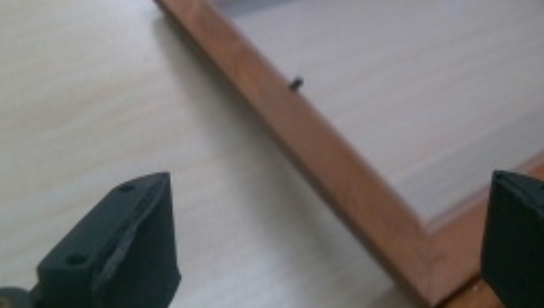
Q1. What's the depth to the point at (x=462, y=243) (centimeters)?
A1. 14.6 cm

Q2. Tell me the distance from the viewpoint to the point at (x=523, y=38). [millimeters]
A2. 283 mm

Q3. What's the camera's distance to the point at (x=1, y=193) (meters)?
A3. 0.183 m

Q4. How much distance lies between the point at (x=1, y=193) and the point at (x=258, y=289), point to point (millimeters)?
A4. 105 mm

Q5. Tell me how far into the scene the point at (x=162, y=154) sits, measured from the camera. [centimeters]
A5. 20.3 cm

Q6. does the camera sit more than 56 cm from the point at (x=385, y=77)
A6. nope

